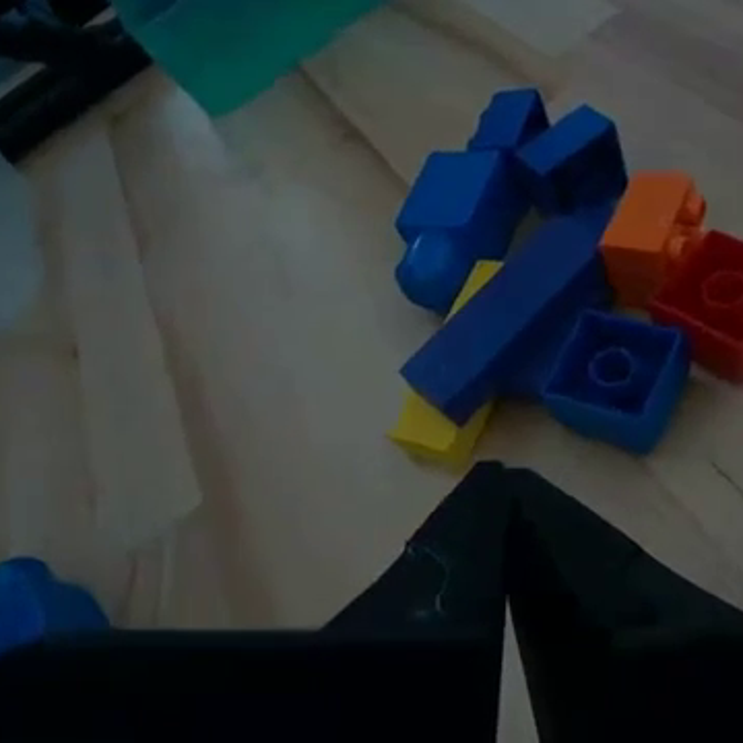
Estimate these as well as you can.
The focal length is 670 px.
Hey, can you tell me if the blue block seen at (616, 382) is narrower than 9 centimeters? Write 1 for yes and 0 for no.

1

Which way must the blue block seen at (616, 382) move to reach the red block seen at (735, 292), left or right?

Right.

